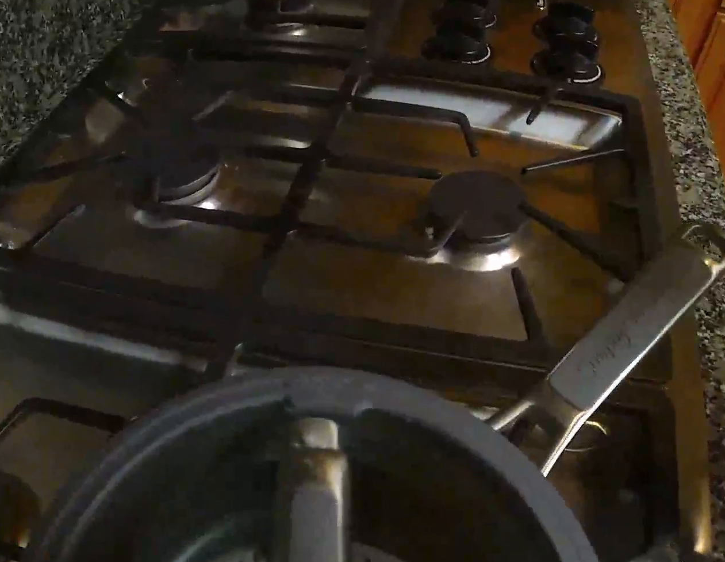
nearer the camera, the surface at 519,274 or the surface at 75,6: The surface at 519,274
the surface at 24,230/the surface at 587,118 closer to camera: The surface at 24,230
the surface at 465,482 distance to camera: 14.0 cm
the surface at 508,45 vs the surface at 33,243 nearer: The surface at 33,243
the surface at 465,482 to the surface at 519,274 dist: 22.0 cm
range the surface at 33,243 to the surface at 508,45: 46.1 cm
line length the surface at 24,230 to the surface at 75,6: 31.2 cm
